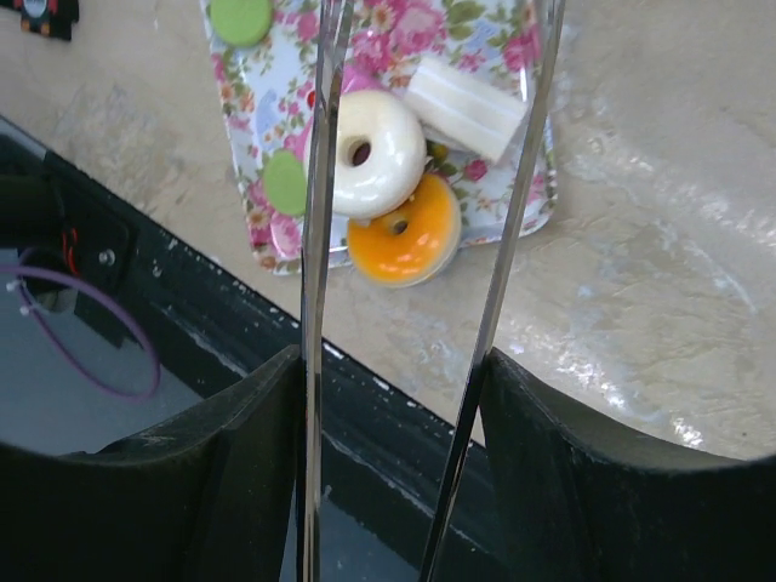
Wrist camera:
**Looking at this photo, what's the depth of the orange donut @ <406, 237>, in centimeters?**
26.5 cm.

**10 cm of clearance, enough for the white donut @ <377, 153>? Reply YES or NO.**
YES.

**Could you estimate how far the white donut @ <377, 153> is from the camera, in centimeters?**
24.3 cm.

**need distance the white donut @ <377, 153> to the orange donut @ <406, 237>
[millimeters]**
48 mm.

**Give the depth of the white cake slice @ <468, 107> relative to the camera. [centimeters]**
25.1 cm.

